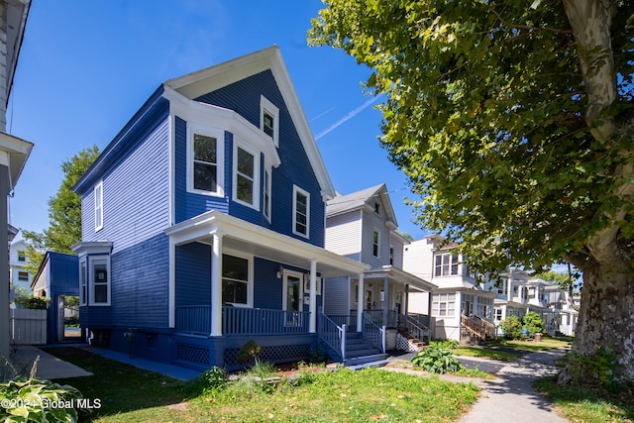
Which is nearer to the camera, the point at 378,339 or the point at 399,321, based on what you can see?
the point at 378,339

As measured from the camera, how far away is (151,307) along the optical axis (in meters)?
9.92

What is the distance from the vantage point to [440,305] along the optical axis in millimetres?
23688

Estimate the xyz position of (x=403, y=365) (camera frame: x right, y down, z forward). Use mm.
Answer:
(2878, 5097, 11016)

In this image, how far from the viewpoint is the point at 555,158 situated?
6121mm

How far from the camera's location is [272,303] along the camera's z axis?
12.3m

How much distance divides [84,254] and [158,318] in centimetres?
587

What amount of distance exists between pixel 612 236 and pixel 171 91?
434 inches

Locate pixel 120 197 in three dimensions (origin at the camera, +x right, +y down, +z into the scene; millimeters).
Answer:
(-7209, -508, 12164)

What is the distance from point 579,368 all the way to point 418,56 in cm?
752

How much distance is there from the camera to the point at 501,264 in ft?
27.7

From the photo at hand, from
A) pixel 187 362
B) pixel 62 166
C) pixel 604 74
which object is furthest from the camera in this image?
pixel 62 166

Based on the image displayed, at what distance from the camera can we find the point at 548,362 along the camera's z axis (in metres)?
13.3

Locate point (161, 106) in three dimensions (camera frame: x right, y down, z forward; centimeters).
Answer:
(-460, -312, 984)

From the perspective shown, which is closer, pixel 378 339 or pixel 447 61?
pixel 447 61

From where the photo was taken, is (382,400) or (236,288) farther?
(236,288)

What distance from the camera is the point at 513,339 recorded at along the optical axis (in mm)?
26156

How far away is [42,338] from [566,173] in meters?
18.4

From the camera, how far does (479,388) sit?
303 inches

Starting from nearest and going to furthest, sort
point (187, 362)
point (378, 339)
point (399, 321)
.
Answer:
1. point (187, 362)
2. point (378, 339)
3. point (399, 321)

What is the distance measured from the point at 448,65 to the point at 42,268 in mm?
21883

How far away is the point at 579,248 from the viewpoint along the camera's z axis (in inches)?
223

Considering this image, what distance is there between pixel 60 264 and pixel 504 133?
1848 centimetres
